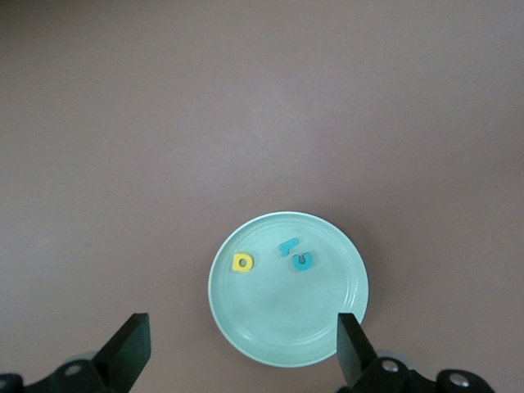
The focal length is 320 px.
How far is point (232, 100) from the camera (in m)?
0.41
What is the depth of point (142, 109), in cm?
41.3
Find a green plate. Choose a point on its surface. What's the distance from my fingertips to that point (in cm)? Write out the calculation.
Where the fingertips would meet: pixel (244, 320), depth ≈ 16.4 cm
Green plate: pixel (275, 310), depth ≈ 41.6 cm
Forward = object depth - fingertip depth = 41.6 - 16.4 = 25.2 cm
Right of the fingertips ≈ 2.5 cm
Down from the fingertips ≈ 8.3 cm
Distance = √(forward² + right² + down²) = √(25.2² + 2.5² + 8.3²) = 26.6 cm
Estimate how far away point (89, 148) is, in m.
0.42
